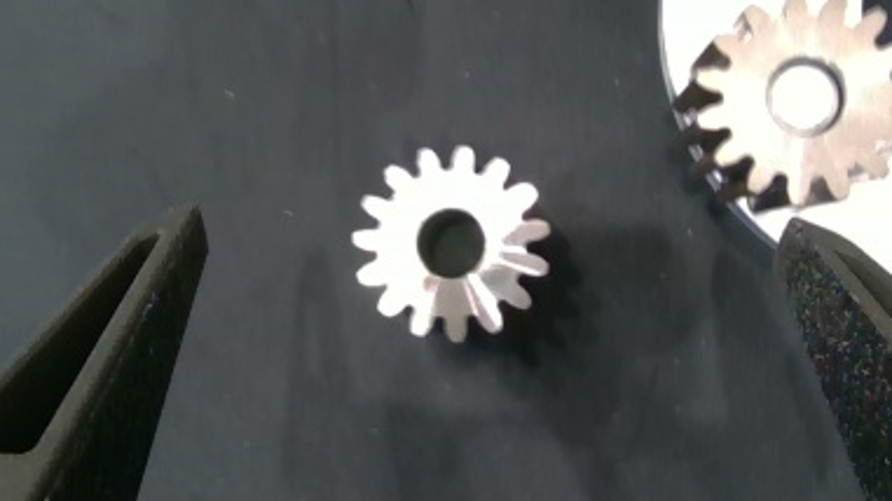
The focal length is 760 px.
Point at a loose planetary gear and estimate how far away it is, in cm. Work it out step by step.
Location: (448, 246)
Edges: (372, 253), (549, 233)
Span in the image = sqrt((549 - 372)^2 + (253 - 233)^2) = 178 px
True span: about 3.9 cm
Distance = focal length * true span / span in the image = 760 * 3.9 / 178 = 16.7 cm
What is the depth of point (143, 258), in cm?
11.1
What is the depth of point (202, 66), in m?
0.198
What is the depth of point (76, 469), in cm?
7.8
